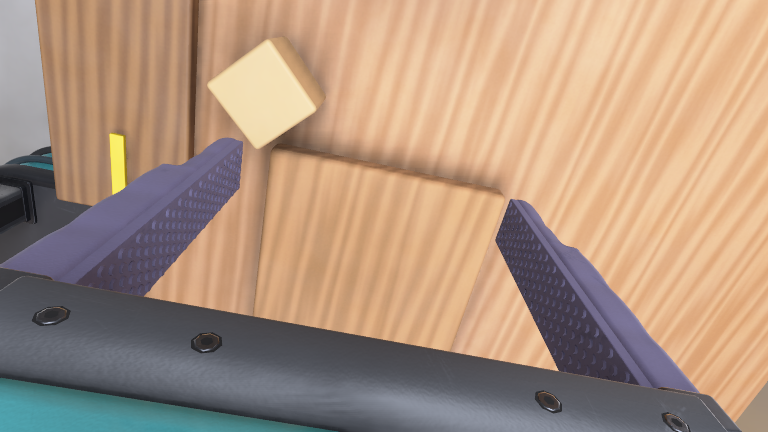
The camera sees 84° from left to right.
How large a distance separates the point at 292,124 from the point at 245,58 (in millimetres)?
46

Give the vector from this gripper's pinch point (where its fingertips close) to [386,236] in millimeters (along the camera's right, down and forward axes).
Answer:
(6, 27, 128)

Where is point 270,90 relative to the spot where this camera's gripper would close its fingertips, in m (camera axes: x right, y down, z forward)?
(-0.065, -0.066, 0.054)

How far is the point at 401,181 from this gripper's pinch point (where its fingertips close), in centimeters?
11.2

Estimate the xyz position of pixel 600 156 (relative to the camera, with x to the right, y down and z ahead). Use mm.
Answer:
(166, -46, 329)

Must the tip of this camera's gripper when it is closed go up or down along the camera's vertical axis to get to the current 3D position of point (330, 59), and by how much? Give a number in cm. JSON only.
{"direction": "up", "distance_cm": 9.9}

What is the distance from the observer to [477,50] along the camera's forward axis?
29.8 centimetres

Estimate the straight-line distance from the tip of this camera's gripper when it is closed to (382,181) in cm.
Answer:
11.0

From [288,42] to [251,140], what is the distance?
7.3 centimetres

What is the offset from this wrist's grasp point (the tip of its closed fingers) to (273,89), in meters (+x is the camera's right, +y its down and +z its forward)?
(-0.063, -0.066, 0.053)

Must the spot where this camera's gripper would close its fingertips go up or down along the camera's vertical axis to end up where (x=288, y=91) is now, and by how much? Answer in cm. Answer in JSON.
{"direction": "up", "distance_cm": 6.5}

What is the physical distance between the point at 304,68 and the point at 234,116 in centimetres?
6.0

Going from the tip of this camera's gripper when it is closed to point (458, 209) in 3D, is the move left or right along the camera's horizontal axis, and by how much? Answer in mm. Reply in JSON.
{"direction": "right", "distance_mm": 61}

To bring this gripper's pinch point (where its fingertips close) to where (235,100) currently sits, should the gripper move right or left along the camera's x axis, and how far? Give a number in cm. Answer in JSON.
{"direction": "left", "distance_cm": 8.7}

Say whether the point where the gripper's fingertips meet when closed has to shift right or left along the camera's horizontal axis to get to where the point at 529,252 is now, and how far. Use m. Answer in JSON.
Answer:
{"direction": "right", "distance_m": 0.063}

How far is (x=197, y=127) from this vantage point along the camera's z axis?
1.055ft

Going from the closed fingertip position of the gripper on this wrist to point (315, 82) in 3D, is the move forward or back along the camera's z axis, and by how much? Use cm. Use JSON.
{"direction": "forward", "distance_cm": 9.2}

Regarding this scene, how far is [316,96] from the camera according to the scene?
0.923 ft

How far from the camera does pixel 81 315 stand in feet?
0.225

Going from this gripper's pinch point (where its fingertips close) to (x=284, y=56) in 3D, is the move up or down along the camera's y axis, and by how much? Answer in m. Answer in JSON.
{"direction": "up", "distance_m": 0.086}
